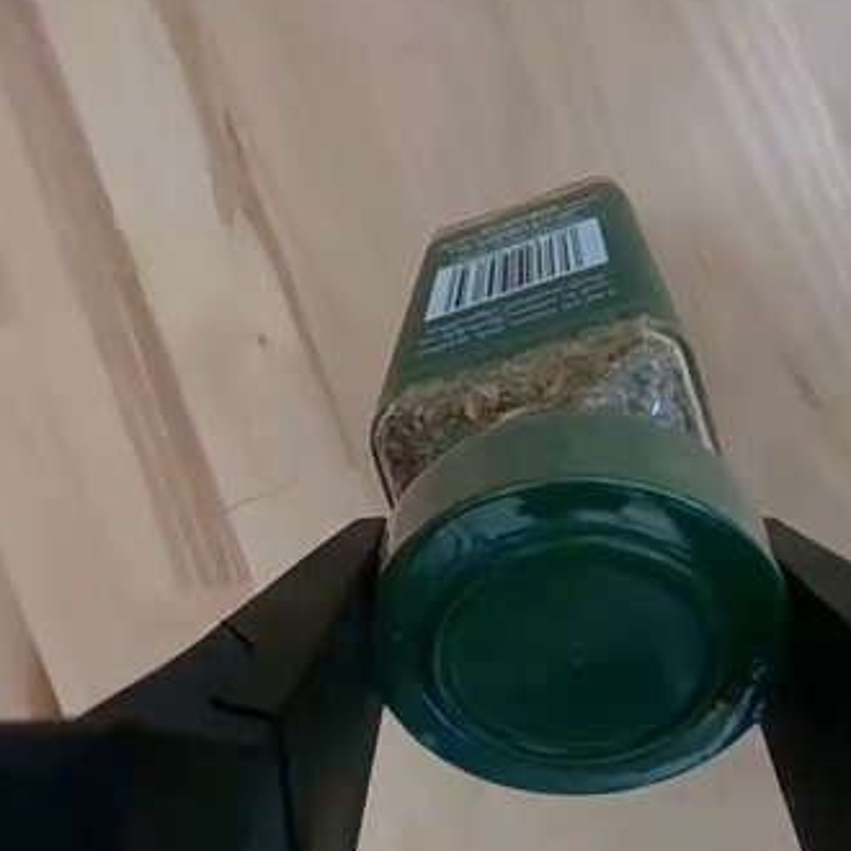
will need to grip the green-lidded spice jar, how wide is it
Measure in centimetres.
3.7 cm

